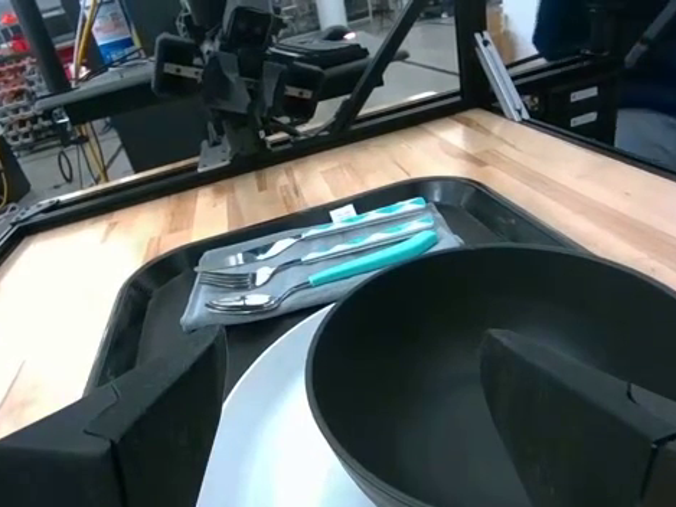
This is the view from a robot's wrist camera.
lateral/vertical alignment correction for the bowl at column 411, row 372
[mm]
right: 42 mm, then down: 82 mm

remaining fingertip advance to the bowl at column 411, row 372? [mm]
114 mm

